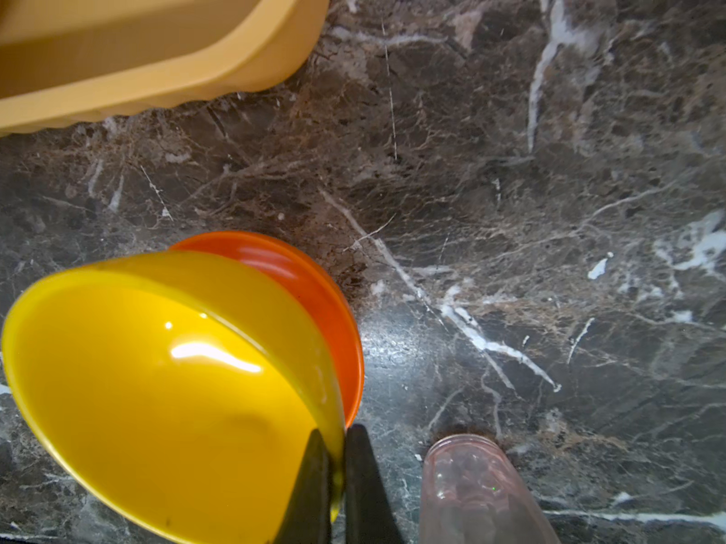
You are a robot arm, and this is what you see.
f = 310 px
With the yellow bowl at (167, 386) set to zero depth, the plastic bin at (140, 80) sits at -0.033 m.
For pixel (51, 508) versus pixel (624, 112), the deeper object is pixel (51, 508).
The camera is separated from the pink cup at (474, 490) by 0.164 m.
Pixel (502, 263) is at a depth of 0.170 m.
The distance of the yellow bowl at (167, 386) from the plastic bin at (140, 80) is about 0.109 m.
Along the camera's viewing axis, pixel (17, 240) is 0.190 m out.
